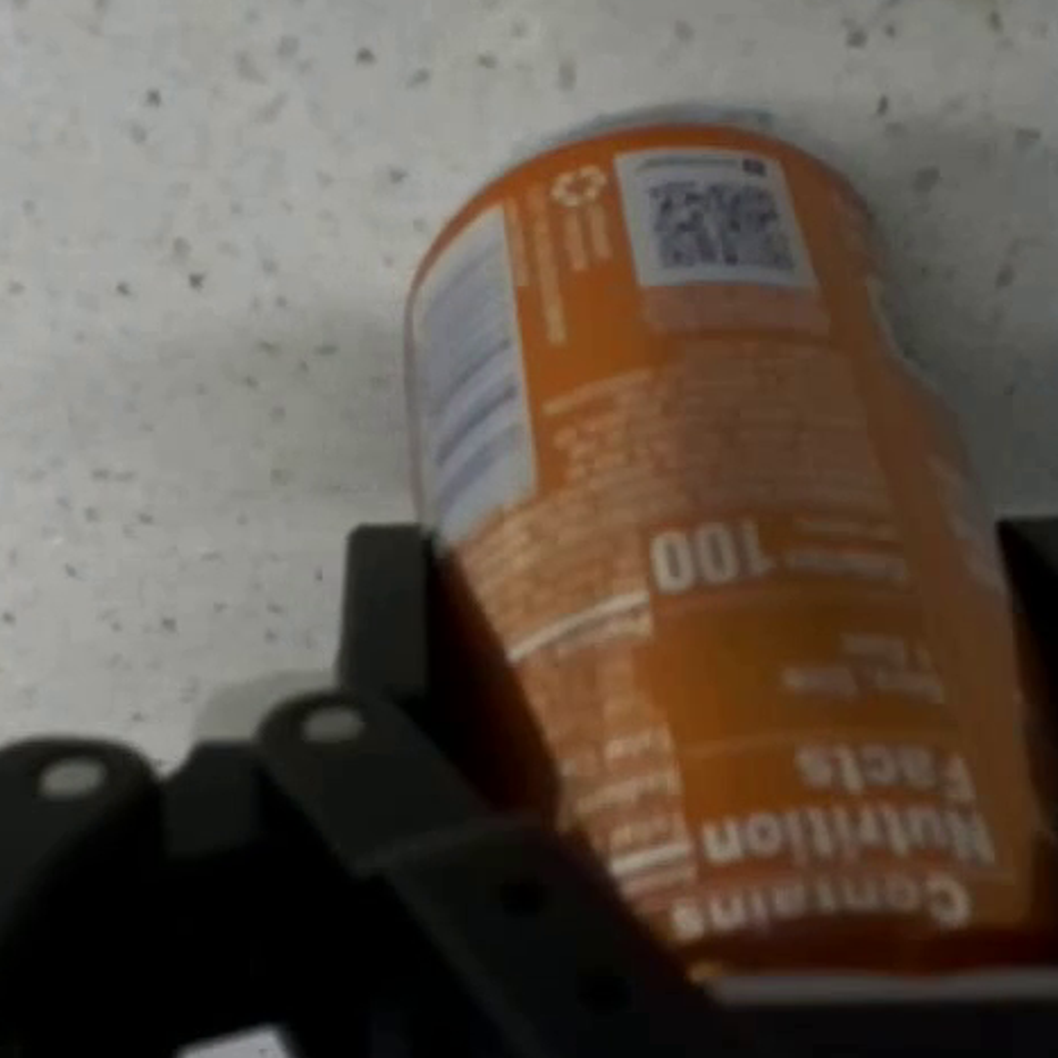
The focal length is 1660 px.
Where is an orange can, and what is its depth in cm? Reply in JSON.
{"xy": [725, 541], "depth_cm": 13.1}
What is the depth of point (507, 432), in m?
0.15
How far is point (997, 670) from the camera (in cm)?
13.2
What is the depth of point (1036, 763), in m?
0.13
